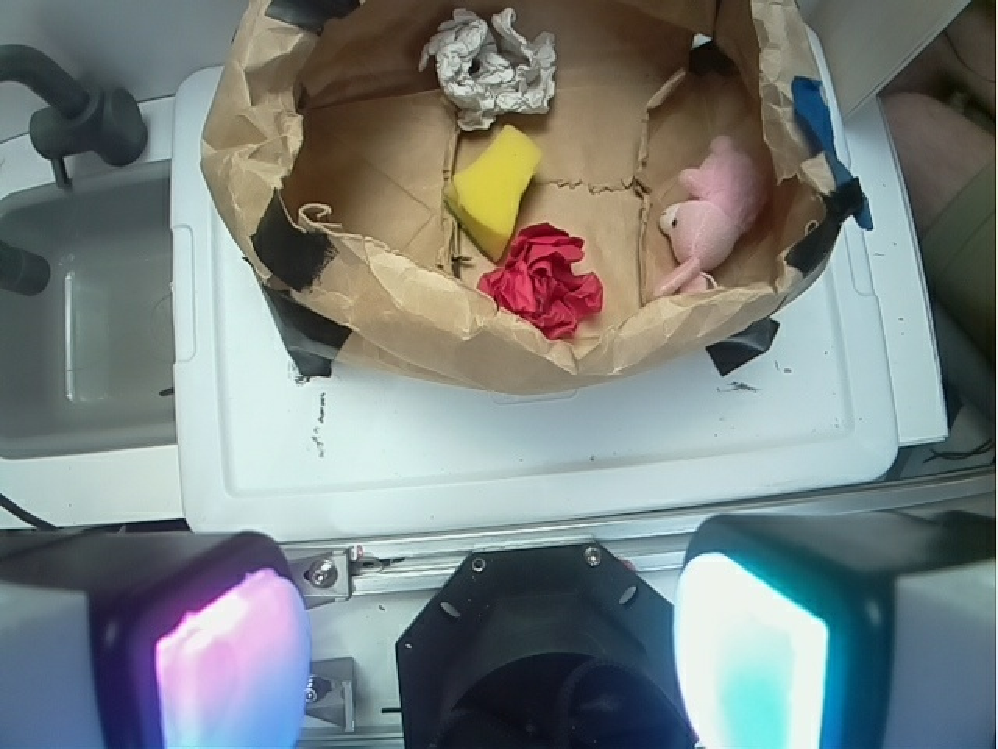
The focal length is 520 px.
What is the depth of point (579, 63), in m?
0.30
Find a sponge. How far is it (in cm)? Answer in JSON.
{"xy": [495, 188], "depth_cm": 26.4}
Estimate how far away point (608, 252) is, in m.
0.29
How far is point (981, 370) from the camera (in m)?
0.46
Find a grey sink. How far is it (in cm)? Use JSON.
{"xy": [86, 334], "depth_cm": 31.5}
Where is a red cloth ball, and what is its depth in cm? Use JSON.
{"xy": [545, 280], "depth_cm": 24.5}
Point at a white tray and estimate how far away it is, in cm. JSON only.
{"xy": [530, 445], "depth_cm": 28.9}
